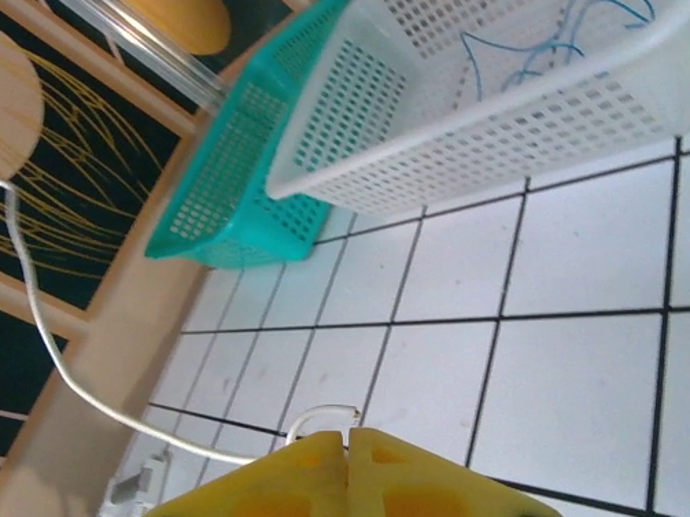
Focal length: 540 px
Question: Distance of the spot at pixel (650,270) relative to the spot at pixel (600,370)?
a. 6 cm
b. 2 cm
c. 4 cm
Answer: a

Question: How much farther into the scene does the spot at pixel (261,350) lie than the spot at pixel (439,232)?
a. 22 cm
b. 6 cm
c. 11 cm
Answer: c

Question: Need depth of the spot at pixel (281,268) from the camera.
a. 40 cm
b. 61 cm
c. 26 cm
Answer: b

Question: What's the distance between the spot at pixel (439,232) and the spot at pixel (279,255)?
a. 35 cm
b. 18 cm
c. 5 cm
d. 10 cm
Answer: b

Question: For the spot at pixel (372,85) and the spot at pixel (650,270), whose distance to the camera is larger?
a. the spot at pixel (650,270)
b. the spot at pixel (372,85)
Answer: b

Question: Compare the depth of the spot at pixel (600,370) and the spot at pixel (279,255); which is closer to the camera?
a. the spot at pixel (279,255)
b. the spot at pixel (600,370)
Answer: b

